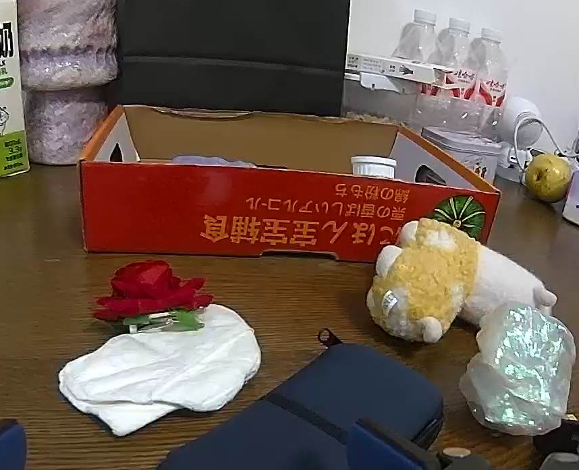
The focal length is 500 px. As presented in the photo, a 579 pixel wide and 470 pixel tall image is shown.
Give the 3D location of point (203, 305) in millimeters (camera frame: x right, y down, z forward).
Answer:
(-47, 38, 271)

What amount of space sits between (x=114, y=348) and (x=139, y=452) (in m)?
0.062

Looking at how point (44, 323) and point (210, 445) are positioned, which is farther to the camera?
point (44, 323)

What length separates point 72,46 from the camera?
1.553 feet

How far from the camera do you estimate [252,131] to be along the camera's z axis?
56.0cm

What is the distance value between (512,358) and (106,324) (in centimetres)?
22.4

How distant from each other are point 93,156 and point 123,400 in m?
0.207

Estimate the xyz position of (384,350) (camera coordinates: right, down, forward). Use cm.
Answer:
(5.9, 6.7, 29.2)

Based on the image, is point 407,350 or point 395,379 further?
point 407,350

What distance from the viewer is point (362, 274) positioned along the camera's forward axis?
375 mm

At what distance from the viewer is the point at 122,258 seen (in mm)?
351

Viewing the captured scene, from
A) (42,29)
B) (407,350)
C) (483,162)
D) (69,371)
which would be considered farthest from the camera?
(483,162)

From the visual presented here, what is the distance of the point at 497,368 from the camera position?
21.9cm

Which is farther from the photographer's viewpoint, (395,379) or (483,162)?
(483,162)

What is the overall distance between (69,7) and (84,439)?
44.6 centimetres

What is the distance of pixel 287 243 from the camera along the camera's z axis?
14.74 inches

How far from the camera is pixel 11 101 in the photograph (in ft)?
1.526

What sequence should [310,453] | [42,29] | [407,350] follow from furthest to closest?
1. [42,29]
2. [407,350]
3. [310,453]

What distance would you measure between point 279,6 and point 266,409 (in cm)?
46.6

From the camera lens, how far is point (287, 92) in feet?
1.868

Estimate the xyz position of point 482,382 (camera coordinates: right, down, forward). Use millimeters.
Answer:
(95, 66, 222)

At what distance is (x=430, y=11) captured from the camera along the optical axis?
684 millimetres

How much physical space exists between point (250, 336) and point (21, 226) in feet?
0.803
